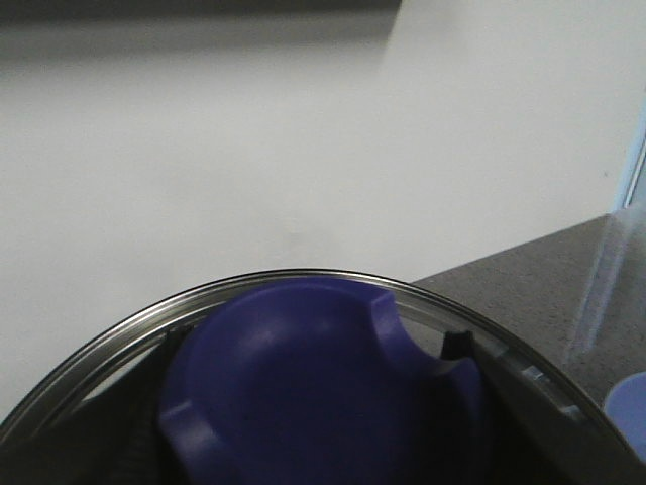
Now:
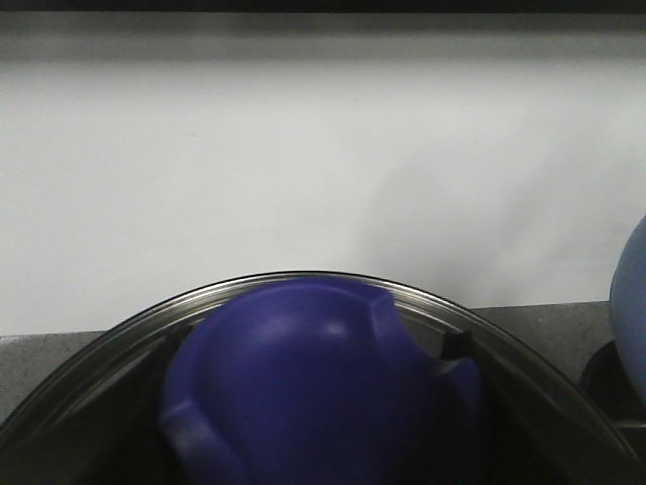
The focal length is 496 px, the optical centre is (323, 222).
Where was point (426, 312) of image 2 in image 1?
moved
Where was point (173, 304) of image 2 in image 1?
moved
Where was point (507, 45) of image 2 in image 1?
[42, 31]
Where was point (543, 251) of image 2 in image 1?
[213, 274]
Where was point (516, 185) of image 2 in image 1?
[142, 206]
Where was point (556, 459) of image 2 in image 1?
on the gripper
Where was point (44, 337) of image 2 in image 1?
out of view
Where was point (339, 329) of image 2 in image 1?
moved
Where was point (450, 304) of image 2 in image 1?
moved
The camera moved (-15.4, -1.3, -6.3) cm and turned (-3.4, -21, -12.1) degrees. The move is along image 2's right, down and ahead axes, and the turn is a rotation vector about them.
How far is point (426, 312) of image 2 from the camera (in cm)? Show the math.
In image 1: it moved, so can't triangulate
Depth by eye ≈ 17.4 cm
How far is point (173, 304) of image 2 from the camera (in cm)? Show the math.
In image 1: it moved, so can't triangulate
Depth by eye ≈ 17.2 cm
